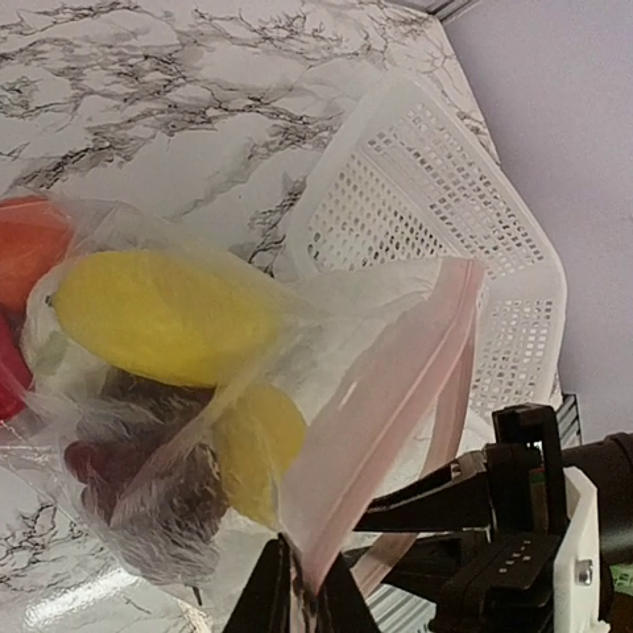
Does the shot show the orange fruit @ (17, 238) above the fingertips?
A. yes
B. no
A
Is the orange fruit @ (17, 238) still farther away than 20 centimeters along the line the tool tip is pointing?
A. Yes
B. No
B
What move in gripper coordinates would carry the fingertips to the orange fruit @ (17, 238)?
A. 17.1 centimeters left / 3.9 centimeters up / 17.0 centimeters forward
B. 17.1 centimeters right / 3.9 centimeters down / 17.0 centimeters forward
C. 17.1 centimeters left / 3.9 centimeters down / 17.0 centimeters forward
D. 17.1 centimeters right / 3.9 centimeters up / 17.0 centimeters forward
A
